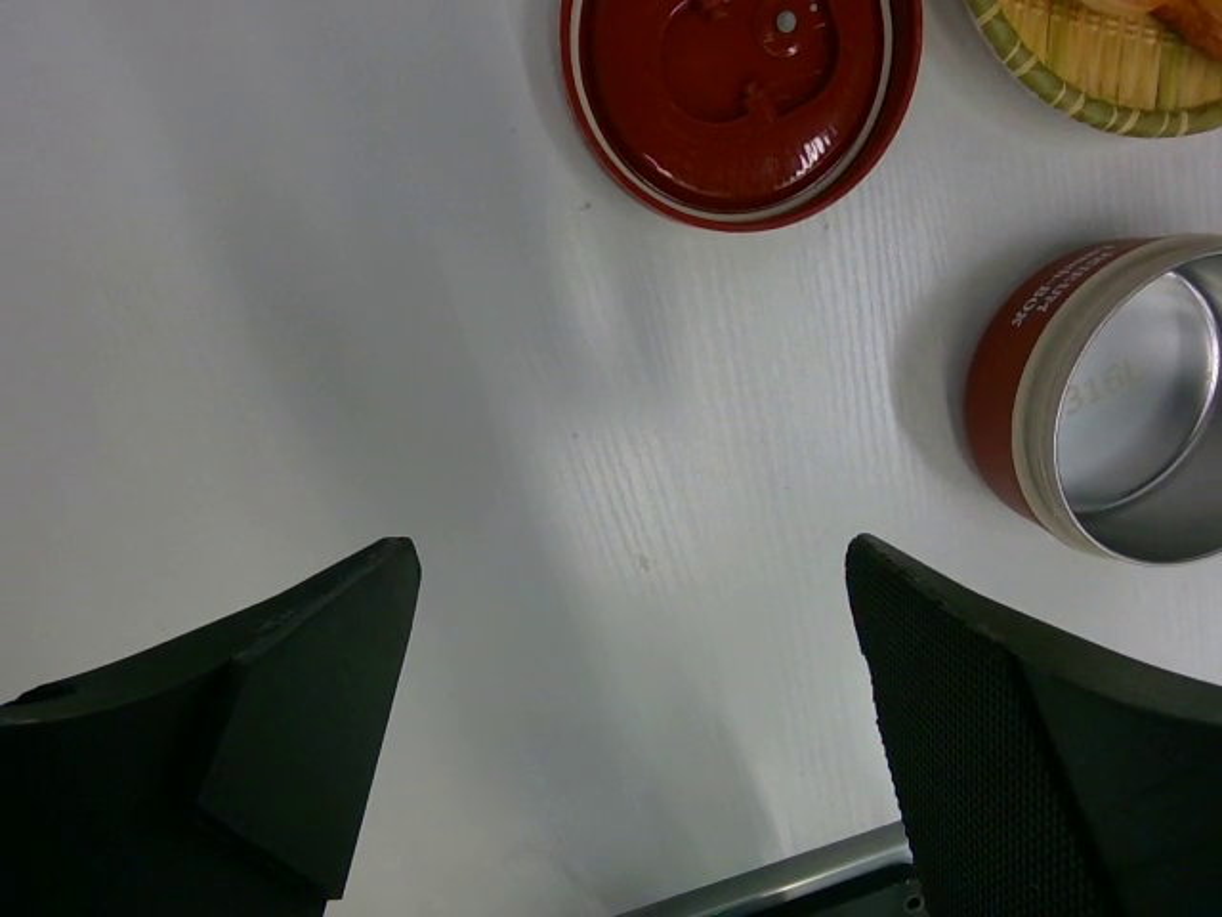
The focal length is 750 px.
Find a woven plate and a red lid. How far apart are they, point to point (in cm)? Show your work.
Woven plate: at (1117, 75), depth ≈ 25.2 cm
Red lid: at (736, 113), depth ≈ 25.0 cm
Gap across the image ≈ 13.2 cm
Depth gap = 25.2 − 25.0 = 0.2 cm
Distance = √(gap across the image² + depth gap²) = √(13.2² + 0.2²) = 13.2 cm
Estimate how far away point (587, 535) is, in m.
0.290
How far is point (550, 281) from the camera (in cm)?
26.2
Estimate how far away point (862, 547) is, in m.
0.143
